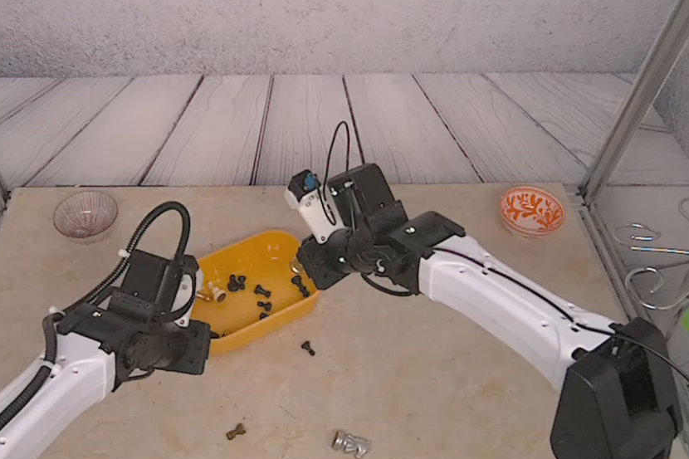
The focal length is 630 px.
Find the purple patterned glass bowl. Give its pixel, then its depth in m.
(85, 213), 1.167 m
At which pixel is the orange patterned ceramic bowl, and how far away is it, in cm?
(532, 212), 116.3 cm
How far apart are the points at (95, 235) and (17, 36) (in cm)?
35.3
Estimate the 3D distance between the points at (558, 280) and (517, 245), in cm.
9.1
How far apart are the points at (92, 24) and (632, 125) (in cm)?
94.9
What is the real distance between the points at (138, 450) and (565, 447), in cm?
58.7
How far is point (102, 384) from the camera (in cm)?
58.2
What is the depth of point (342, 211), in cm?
72.3
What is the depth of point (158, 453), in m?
0.90
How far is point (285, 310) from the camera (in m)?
0.99
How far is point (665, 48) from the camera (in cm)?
101.2
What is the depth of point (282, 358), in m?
1.00
